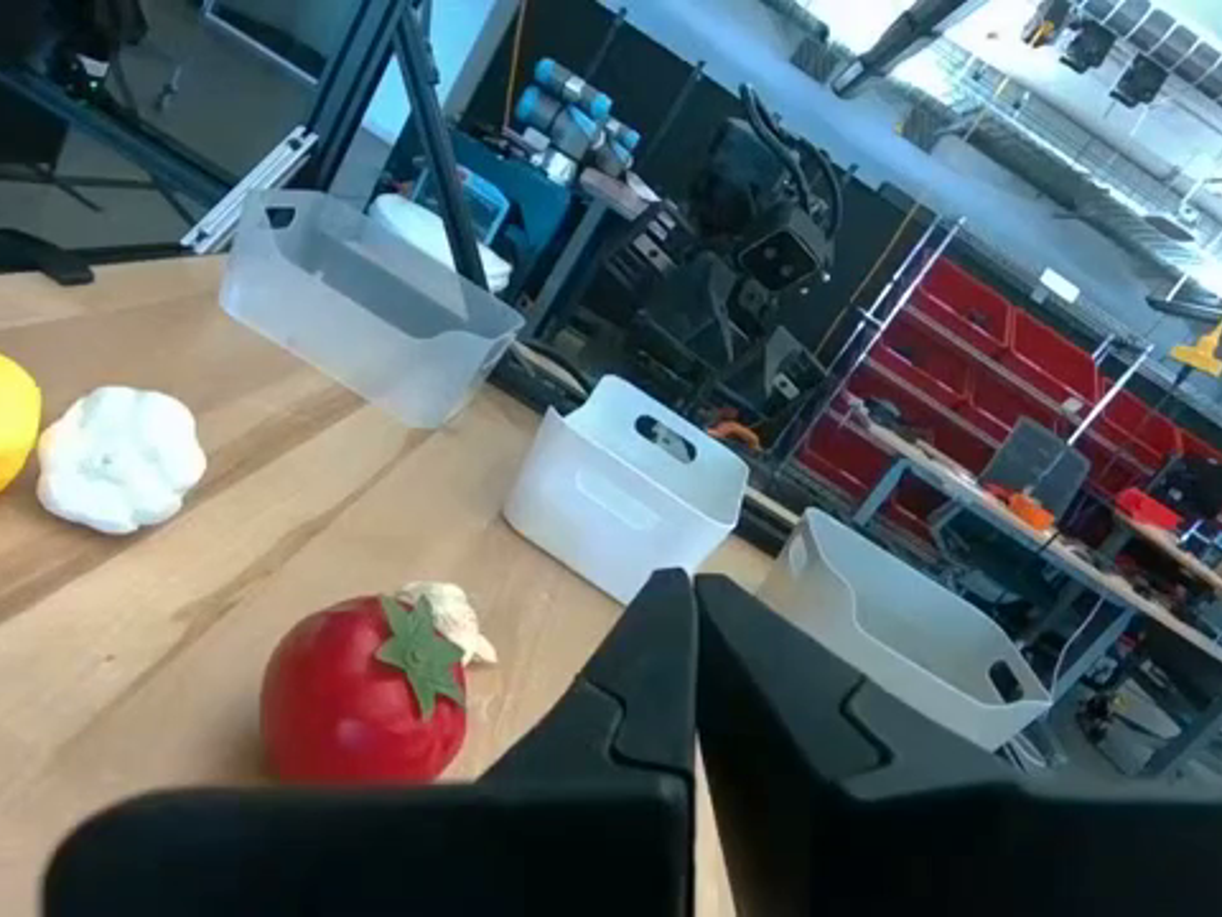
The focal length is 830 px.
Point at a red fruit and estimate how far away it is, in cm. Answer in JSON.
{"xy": [365, 673], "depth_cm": 25.8}
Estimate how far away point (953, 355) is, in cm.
396.8
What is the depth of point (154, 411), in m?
0.32
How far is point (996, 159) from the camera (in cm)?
444.2
